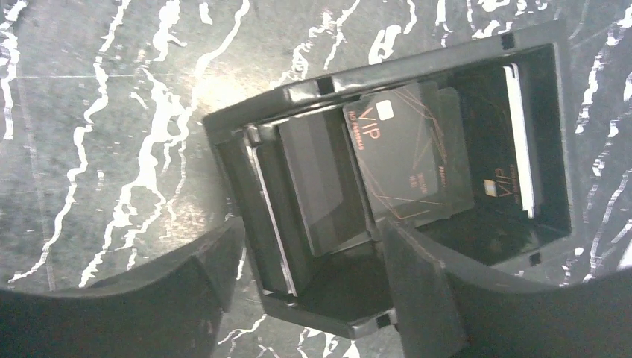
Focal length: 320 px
Let me check the distance from the surface at (215, 58) to the black open box near (416, 63). (Unit: inches)
4.7in

How far away does the surface at (567, 258) sit from the point where this was shot (inches)?
11.0in

Is it the surface at (40, 169) or the black open box near (416, 63) that's closer to the camera?
the black open box near (416, 63)

